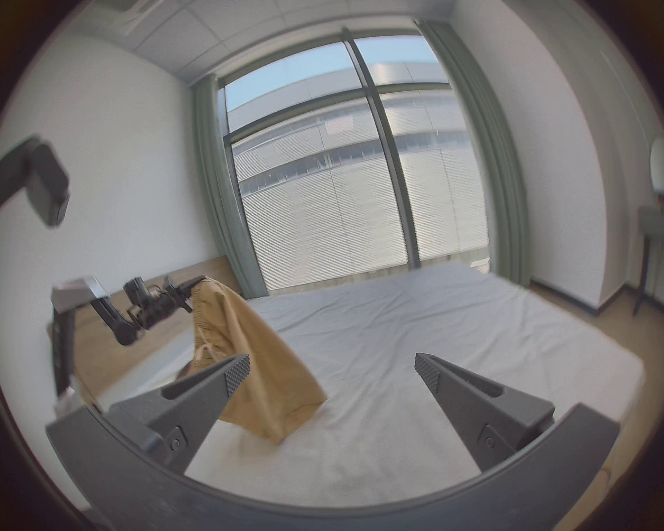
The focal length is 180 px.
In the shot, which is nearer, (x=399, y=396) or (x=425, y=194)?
(x=399, y=396)

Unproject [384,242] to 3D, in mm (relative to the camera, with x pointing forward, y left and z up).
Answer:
(1503, -454, 206)

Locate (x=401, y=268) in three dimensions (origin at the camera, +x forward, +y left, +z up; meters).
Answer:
(1.526, -0.620, -0.024)

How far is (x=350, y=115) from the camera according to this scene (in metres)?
1.31

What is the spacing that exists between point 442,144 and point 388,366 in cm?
166.1

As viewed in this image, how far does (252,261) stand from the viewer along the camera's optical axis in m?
1.54

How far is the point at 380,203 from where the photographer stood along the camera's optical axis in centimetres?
144.3

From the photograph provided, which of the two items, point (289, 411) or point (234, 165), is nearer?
point (289, 411)

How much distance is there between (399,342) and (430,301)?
0.33m

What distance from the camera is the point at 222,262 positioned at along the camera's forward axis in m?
1.48

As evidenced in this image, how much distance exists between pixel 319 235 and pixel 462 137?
1550 mm

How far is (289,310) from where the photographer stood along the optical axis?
1.19 meters

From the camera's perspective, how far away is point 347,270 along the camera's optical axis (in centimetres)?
157.8

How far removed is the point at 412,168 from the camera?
1.26 m

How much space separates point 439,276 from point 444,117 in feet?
4.54

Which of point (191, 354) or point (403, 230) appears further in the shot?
point (403, 230)

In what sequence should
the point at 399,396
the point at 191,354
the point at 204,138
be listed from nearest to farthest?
1. the point at 399,396
2. the point at 191,354
3. the point at 204,138

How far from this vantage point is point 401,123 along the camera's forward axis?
1195 millimetres

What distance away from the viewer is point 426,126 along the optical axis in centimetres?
116.2

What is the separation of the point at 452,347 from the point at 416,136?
1546 mm

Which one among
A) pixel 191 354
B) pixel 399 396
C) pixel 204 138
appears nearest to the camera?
pixel 399 396

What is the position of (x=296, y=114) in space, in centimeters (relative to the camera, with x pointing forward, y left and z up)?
(134.3, 32.4, 140.2)

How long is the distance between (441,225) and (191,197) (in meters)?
2.18
